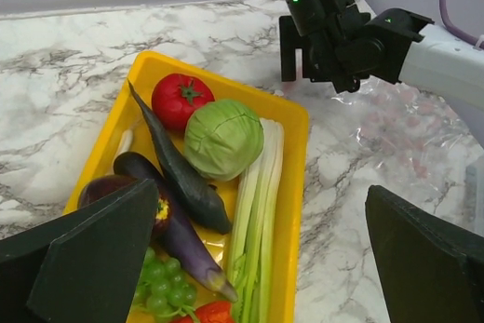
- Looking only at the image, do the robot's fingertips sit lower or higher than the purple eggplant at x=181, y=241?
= higher
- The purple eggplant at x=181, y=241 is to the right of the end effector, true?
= nope
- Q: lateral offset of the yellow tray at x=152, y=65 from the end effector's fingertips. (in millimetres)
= left: 153
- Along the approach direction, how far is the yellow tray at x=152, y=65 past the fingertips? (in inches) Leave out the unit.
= 12.2
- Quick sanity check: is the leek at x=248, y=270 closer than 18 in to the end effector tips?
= yep
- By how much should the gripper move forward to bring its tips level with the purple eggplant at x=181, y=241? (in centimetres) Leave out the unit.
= 9.3
